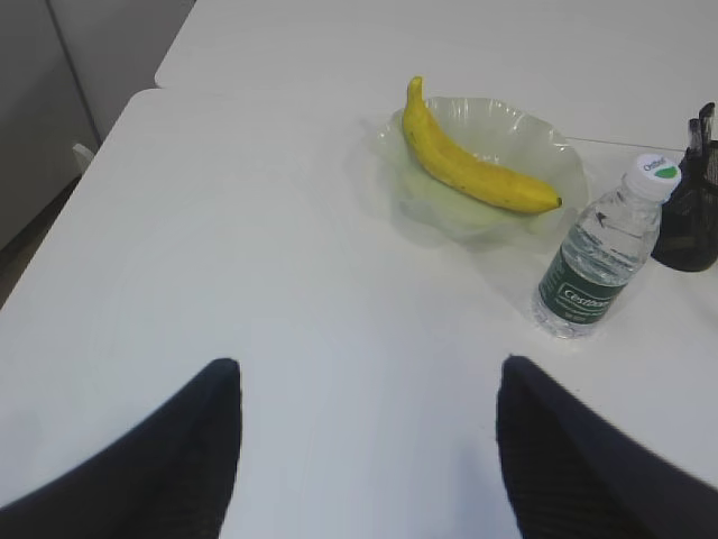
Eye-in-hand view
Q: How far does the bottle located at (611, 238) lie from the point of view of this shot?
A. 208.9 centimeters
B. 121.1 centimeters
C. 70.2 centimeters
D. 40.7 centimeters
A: D.
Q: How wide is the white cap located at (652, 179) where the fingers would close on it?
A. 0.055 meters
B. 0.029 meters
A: B.
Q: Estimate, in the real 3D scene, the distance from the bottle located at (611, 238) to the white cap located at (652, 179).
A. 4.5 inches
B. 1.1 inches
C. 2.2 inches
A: C.
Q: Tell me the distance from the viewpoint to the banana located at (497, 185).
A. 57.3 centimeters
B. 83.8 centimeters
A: A.
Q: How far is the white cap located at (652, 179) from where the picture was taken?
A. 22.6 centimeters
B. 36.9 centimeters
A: B.
